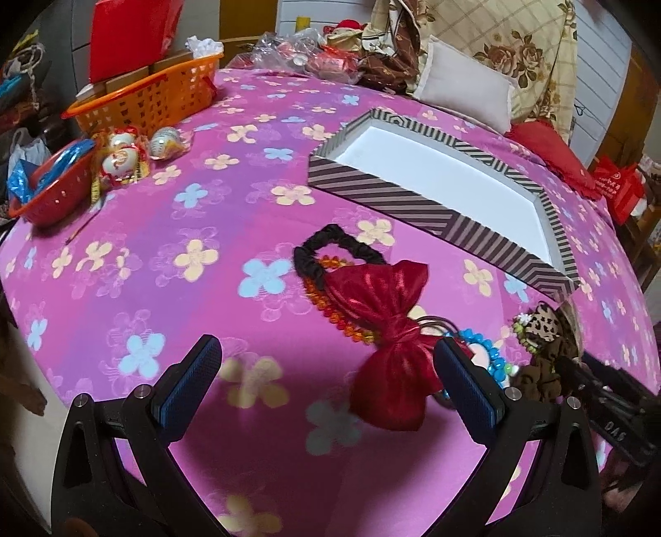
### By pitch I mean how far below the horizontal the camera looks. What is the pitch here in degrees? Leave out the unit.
53

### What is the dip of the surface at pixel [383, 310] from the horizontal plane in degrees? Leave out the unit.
43

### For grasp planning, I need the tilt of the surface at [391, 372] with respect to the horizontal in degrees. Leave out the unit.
17

